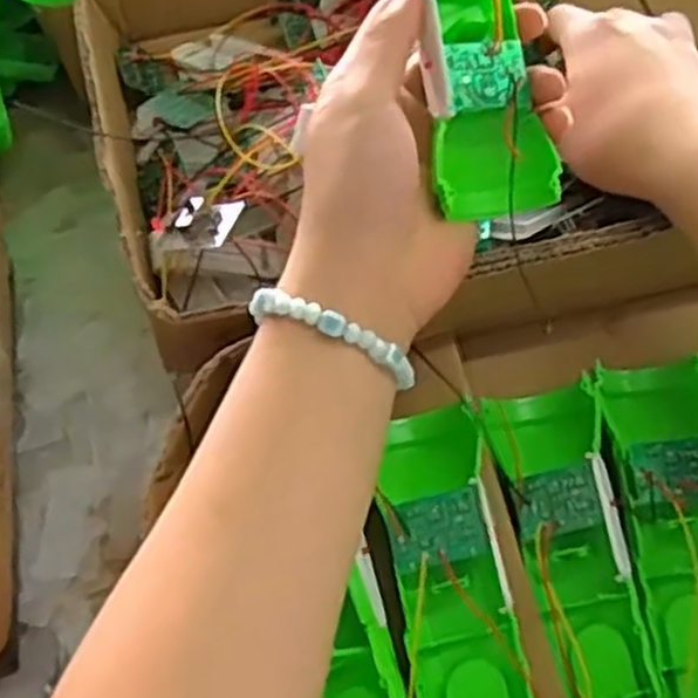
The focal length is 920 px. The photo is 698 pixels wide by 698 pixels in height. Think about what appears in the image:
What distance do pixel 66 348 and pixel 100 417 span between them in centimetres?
5.4

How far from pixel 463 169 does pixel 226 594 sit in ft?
0.59

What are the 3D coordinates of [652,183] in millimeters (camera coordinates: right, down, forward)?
(118, -64, 350)

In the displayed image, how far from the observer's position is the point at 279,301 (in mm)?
316

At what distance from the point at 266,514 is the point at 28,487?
0.531 feet

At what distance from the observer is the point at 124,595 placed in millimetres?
293

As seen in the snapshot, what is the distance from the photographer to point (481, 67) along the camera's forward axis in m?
0.34

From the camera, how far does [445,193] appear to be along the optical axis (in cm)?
33.8

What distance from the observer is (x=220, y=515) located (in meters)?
0.30

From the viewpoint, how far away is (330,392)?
0.31 metres

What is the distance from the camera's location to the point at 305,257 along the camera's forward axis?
0.32 meters

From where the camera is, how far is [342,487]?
0.31 meters

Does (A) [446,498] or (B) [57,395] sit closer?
(A) [446,498]

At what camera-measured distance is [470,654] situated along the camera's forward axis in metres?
0.36

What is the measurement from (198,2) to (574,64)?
0.727 ft

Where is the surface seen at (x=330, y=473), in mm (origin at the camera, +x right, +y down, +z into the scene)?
(-6, 41, 311)

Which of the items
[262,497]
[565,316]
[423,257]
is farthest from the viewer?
[565,316]

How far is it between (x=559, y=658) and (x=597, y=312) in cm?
15.9

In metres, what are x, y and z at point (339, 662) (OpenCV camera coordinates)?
(-0.003, 0.113, 0.345)

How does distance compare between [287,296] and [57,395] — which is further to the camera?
[57,395]

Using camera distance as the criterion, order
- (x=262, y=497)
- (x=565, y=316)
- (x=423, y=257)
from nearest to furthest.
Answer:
(x=262, y=497), (x=423, y=257), (x=565, y=316)

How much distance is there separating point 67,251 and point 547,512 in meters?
0.29
